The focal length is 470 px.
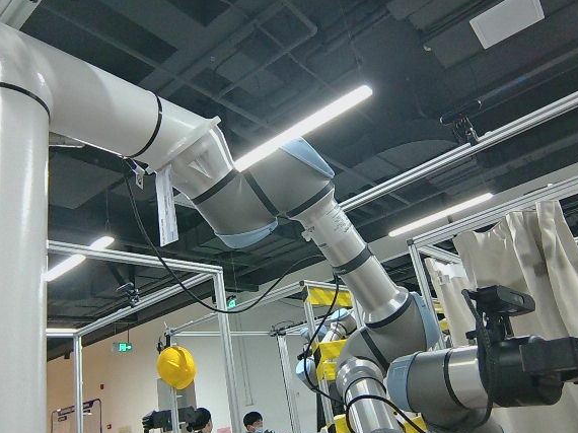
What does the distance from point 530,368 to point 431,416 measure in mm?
165

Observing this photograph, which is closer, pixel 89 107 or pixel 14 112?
pixel 14 112

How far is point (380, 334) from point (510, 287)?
1.20 metres

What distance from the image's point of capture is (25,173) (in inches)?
22.82

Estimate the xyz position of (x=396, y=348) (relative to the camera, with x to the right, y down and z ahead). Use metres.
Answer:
(0.205, 0.251, 0.887)

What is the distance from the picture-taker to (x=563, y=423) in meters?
1.64

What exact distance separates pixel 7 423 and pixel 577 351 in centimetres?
57.7

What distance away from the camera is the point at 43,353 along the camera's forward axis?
1.742 feet

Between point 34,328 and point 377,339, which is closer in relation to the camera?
point 34,328

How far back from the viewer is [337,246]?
891 millimetres

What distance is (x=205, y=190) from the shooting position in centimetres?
88.1

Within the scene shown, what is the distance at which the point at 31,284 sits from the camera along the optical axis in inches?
21.35

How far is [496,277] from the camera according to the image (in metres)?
1.89

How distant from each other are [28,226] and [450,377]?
54.1cm

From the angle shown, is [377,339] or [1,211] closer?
[1,211]

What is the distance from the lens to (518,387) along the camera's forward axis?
0.50 meters

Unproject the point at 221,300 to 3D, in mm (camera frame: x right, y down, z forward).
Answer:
(-280, 350, 1944)

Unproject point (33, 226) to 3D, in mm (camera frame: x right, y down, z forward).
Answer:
(-308, 12, 569)

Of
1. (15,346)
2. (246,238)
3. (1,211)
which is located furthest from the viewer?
(246,238)

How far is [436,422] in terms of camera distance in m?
0.60

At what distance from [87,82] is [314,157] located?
401mm

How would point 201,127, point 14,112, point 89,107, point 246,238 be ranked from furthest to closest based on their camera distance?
1. point 246,238
2. point 201,127
3. point 89,107
4. point 14,112

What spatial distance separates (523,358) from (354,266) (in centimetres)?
42.2
